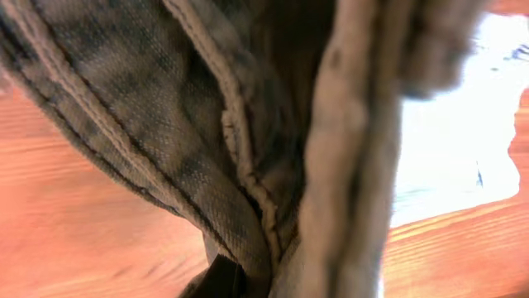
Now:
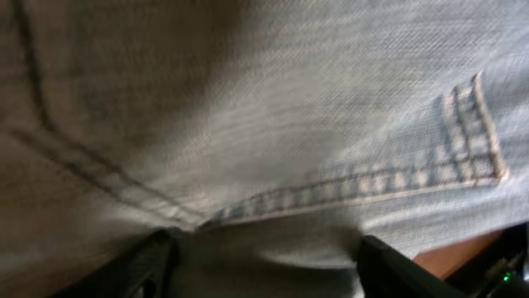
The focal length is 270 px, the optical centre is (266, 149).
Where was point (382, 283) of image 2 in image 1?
on the gripper
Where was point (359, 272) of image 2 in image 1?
on the gripper
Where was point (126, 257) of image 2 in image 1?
on the gripper
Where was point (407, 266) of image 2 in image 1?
on the gripper
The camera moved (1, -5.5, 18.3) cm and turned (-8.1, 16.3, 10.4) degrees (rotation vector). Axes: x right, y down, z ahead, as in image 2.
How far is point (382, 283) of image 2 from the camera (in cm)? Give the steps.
Match in image 1: it moves with the camera, so can't triangulate
Depth ≈ 7.6 cm
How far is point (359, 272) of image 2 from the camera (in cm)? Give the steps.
Match in image 1: it moves with the camera, so can't triangulate
Depth ≈ 9.2 cm
